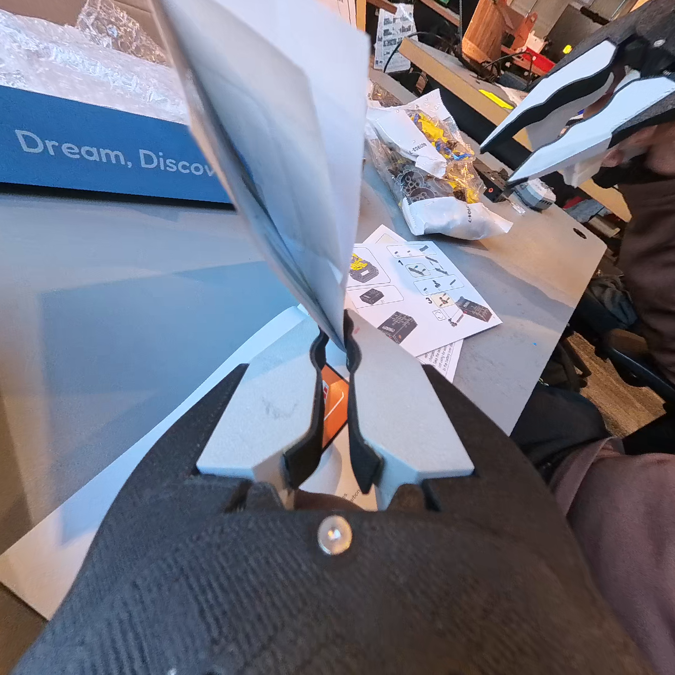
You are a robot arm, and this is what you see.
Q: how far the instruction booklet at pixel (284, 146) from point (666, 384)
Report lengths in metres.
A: 0.541 m
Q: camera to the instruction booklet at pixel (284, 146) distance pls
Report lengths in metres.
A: 0.054 m
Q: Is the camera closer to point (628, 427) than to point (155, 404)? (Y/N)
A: N
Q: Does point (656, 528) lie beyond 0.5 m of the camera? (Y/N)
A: N
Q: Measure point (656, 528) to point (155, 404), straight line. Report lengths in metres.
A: 0.385 m
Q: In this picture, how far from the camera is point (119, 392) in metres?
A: 0.144 m
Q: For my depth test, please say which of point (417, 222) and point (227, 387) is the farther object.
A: Point (417, 222)
